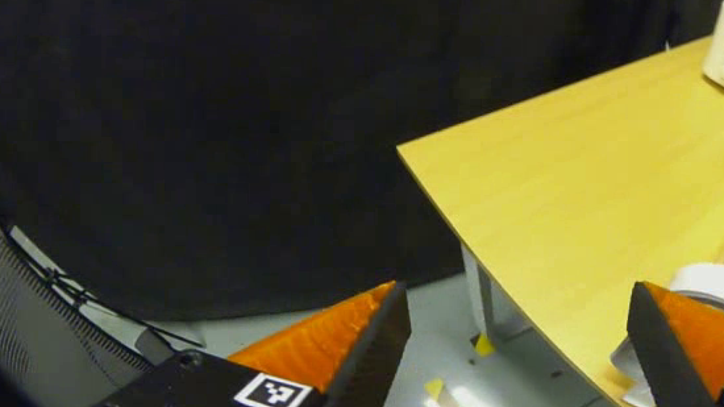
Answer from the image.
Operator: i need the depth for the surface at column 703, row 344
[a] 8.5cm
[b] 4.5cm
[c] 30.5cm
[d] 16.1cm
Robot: a
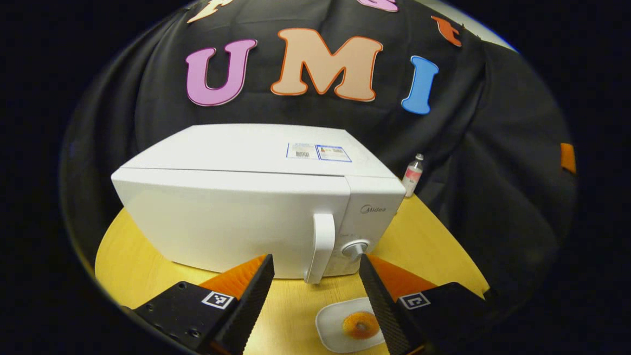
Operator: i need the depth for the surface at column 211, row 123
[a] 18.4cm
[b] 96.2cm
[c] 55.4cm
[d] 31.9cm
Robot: c
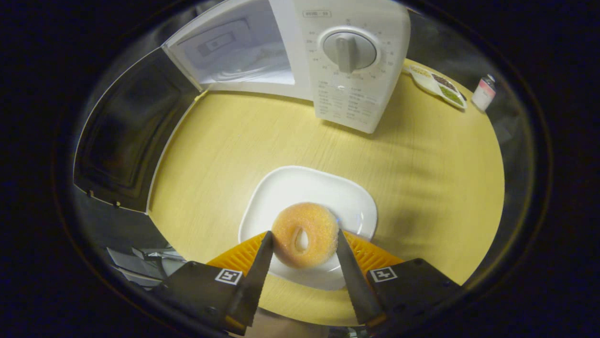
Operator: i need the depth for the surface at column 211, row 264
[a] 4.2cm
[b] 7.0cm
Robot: b
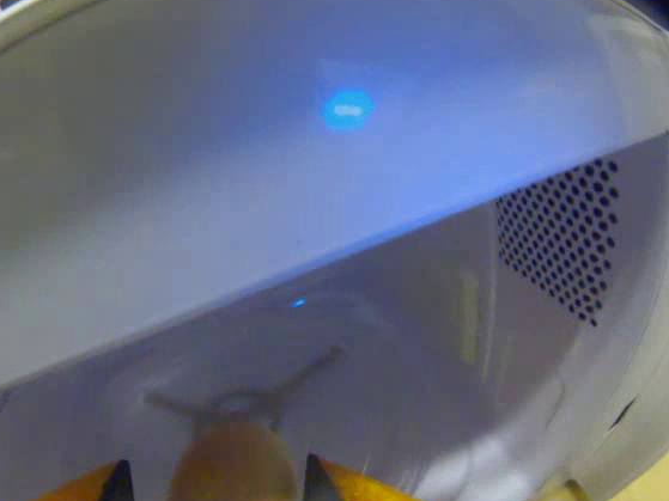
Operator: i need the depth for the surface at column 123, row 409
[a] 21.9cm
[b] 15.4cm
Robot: a
